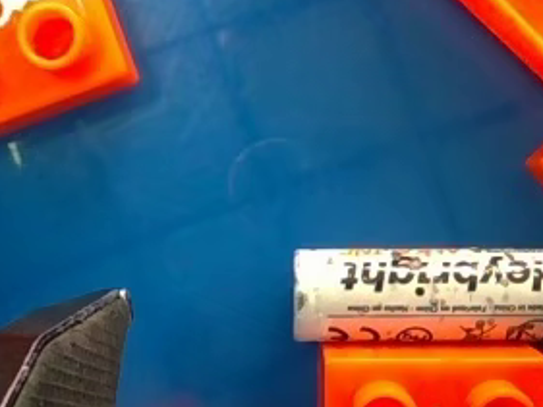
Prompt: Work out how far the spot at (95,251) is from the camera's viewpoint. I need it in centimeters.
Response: Estimated at 12.5cm.

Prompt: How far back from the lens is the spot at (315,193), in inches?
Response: Its depth is about 5.0in.

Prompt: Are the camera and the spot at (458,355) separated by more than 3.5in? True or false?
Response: true

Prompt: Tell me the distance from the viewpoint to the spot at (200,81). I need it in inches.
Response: It's roughly 4.9in from the lens.

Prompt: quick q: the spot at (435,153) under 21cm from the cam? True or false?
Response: true

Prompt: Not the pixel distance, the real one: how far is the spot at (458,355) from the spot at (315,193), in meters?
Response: 0.035m

